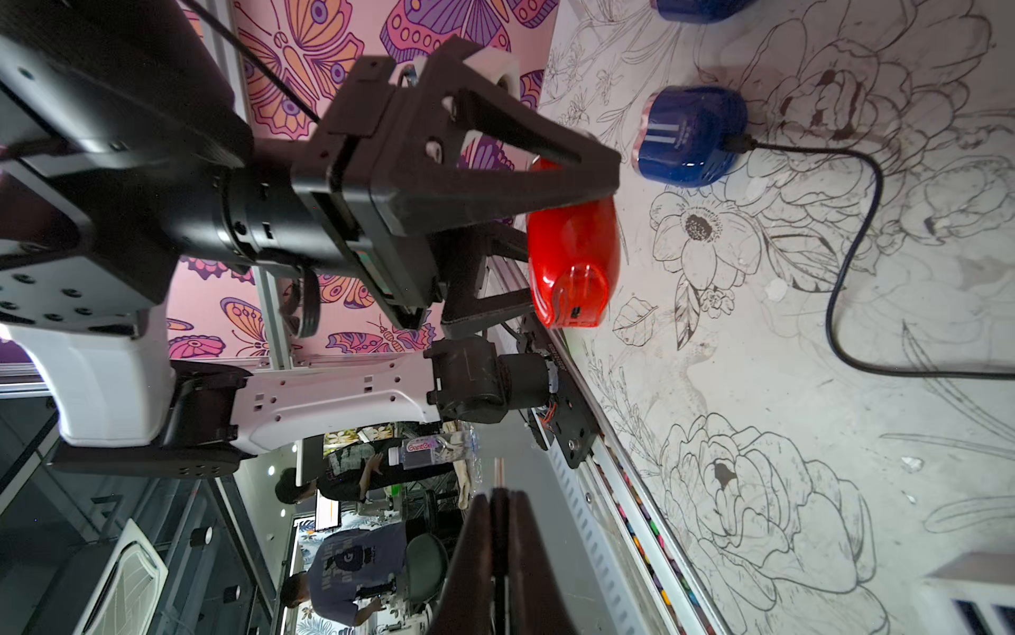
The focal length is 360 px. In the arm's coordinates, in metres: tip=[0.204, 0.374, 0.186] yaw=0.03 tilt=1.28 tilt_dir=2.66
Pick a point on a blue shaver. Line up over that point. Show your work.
Blue shaver: pixel (689, 137)
Where the gripper would land: (896, 443)
Error right in the image ≈ -0.074 m
Error up in the image ≈ 0.152 m
Image right, in the arm's axes = (cos(yaw), sin(yaw)) = (cos(0.03), sin(0.03)) = (1.000, 0.030)
Image up, in the arm's axes = (-sin(yaw), cos(yaw)) = (-0.030, 1.000)
Move = error right · image right + error up · image up = -0.074 · (1.000, 0.030) + 0.152 · (-0.030, 1.000) = (-0.079, 0.150) m
Goal = tip + move = (0.204, 0.374) + (-0.079, 0.150) = (0.125, 0.524) m
Distance to move = √((-0.079)² + 0.150²) = 0.170 m
Lined up already (within 0.02 m)? 0.170 ≥ 0.02, so no
